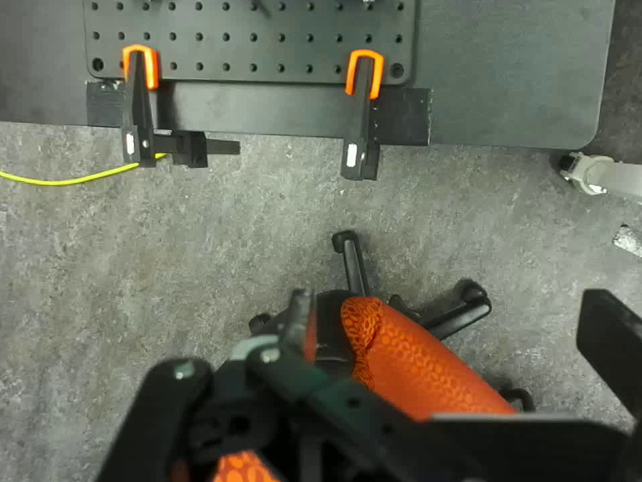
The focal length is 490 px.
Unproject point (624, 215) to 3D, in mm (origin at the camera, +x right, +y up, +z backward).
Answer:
(672, 57, -1050)

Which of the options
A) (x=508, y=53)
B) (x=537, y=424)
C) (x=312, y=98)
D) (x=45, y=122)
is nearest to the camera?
(x=537, y=424)

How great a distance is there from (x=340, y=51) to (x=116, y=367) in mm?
1319

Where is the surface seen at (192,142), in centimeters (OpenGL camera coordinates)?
(-13.5, 10.5, -53.0)

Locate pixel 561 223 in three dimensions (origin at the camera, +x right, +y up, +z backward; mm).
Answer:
(549, 39, -1089)

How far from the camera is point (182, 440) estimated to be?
0.09m

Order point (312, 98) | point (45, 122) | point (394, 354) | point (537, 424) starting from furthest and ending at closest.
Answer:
point (394, 354) → point (45, 122) → point (312, 98) → point (537, 424)

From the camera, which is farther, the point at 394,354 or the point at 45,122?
the point at 394,354

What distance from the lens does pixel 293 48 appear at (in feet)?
1.43

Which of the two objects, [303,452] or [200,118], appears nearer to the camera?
[303,452]

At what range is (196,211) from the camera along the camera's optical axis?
131.8cm

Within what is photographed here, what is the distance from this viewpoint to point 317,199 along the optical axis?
1236mm

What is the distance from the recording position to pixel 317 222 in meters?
1.25

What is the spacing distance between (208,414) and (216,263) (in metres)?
1.25

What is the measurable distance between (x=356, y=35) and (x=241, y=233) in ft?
3.03

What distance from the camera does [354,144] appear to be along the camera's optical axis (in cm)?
41.4

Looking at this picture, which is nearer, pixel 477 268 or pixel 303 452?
pixel 303 452

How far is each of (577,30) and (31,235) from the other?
4.853 ft

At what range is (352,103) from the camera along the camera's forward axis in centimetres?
44.3

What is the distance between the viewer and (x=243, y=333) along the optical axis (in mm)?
1350

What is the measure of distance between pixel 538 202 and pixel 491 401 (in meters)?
0.56

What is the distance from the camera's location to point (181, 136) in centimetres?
52.0

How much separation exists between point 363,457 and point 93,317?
5.028 feet
